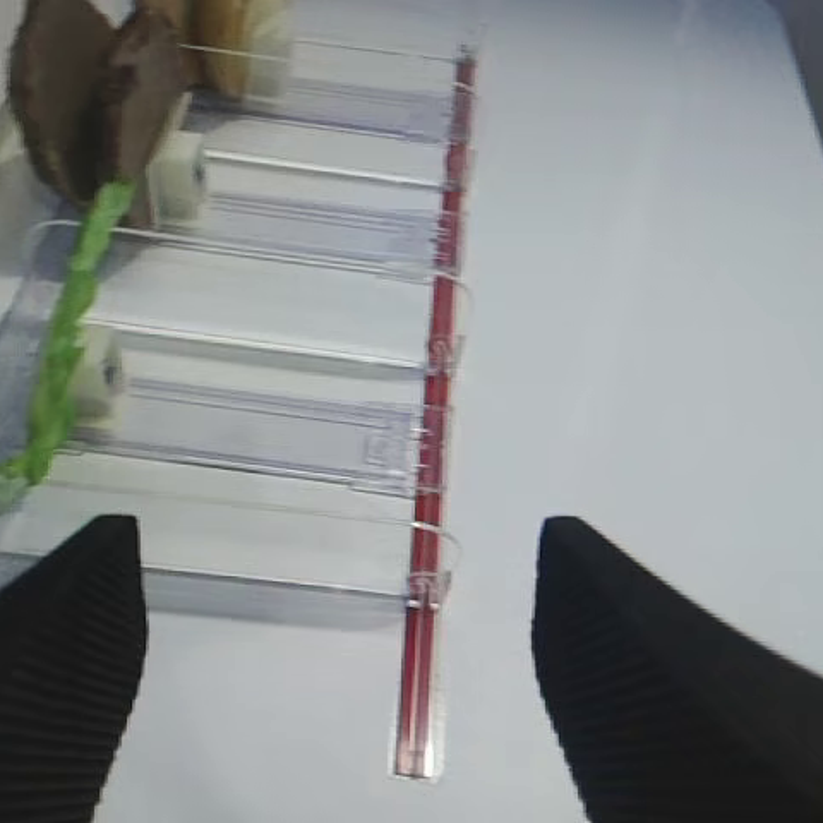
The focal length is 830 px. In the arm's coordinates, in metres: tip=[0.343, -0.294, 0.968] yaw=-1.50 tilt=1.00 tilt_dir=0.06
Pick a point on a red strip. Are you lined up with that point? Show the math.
Red strip: at (415, 703)
Spot straight below the gripper: (329, 784)
Error right in the image ≈ 0.029 m
Error up in the image ≈ 0.024 m
Image right, in the arm's axes = (cos(yaw), sin(yaw)) = (cos(-1.50), sin(-1.50)) = (0.071, -0.997)
Image up, in the arm's axes = (-sin(yaw), cos(yaw)) = (0.997, 0.071)
Move = error right × image right + error up × image up = 0.029 × (0.071, -0.997) + 0.024 × (0.997, 0.071) = (0.026, -0.027) m
New position = tip + move = (0.343, -0.294) + (0.026, -0.027) = (0.369, -0.321) m
Length of the move = √(0.026² + (-0.027)²) = 0.037 m
Lined up (within 0.02 m)? 0.037 ≥ 0.02, so no
